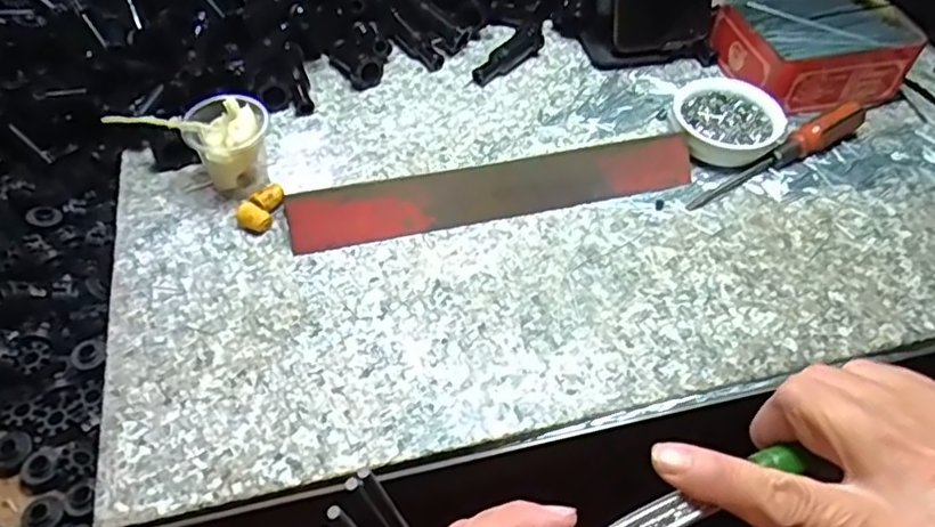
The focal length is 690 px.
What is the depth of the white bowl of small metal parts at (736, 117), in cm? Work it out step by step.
Edge pixels: (673, 120), (788, 120)
Actual size parallel to the image plane: about 7.8 cm
Size in pixels = 788 - 673 = 115 px
Depth = focal length * actual size / size in pixels = 690 * 7.8 / 115 = 46.8 cm
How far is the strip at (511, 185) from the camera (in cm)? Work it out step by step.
Edge pixels: (288, 226), (688, 159)
Actual size parallel to the image plane: about 25.3 cm
Size in pixels = sqrt((688 - 288)^2 + (226 - 159)^2) = 406 px
Depth = focal length * actual size / size in pixels = 690 * 25.3 / 406 = 43.0 cm
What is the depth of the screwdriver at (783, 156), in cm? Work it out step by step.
Edge pixels: (686, 208), (865, 109)
Actual size parallel to the image plane: about 13.5 cm
Size in pixels = sqrt((865 - 686)^2 + (208 - 109)^2) = 205 px
Depth = focal length * actual size / size in pixels = 690 * 13.5 / 205 = 45.4 cm
